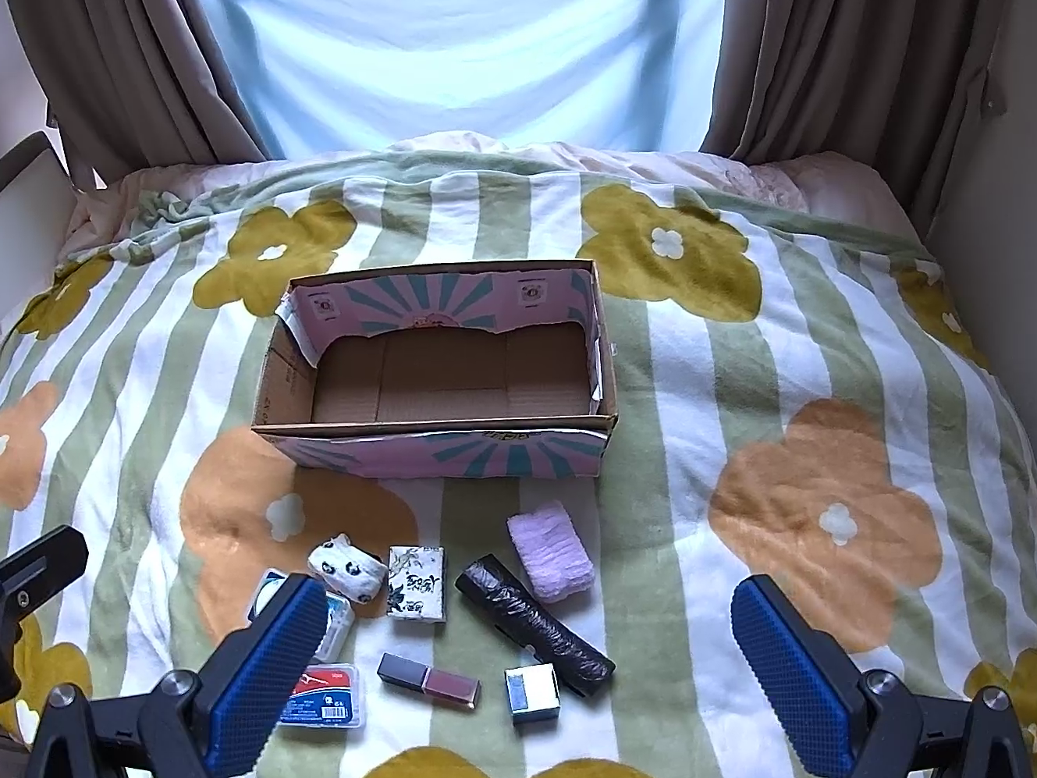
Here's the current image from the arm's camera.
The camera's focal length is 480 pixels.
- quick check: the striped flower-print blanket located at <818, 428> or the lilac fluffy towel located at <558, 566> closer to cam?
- the lilac fluffy towel
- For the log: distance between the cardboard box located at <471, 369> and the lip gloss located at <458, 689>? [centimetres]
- ~30.8 cm
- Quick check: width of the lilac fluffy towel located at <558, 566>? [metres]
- ~0.049 m
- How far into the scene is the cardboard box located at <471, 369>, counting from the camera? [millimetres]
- ~488 mm
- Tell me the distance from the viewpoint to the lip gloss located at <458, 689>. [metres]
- ~0.335 m
